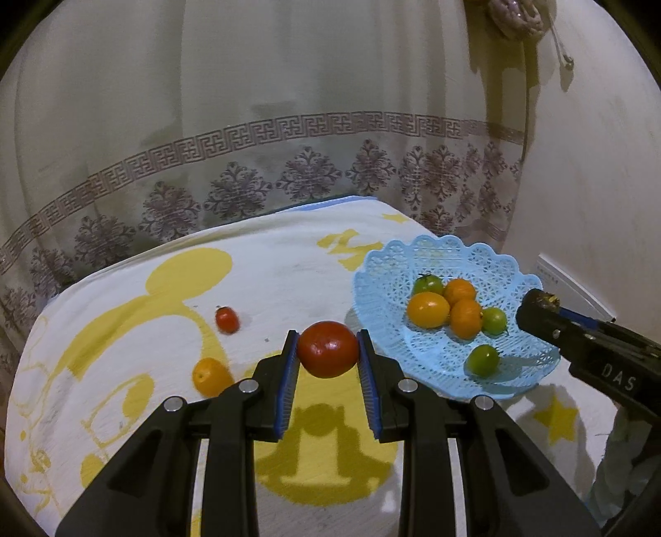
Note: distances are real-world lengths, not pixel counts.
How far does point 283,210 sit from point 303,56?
0.34m

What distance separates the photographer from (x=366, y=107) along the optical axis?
470 millimetres

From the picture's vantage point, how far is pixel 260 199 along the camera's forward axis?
513 millimetres

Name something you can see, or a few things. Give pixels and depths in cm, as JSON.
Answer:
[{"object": "patterned curtain", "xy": [289, 124], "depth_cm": 44.0}, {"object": "orange fruit", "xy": [212, 376], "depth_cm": 18.4}, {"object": "blue lattice basket", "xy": [388, 269], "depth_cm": 27.5}, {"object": "small red tomato", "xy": [227, 320], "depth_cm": 25.4}]

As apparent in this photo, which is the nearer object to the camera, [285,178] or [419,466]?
[419,466]

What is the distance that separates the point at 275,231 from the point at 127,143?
33.9 centimetres

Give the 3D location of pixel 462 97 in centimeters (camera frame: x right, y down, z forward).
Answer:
(31.9, -41.2, 42.9)

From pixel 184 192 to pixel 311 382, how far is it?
430mm

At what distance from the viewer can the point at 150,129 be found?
32.1 cm

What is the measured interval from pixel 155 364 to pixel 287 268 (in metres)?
0.21

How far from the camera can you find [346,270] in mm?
324

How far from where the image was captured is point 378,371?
8.9cm

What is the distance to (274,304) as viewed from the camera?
292 millimetres

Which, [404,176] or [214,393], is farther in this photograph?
[404,176]

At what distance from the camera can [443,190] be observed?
22.71 inches

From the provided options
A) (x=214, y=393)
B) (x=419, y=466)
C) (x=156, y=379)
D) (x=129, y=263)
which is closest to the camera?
(x=419, y=466)

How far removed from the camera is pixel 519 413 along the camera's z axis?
15.2cm

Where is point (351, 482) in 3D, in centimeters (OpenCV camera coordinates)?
(1.8, 15.6, 14.0)
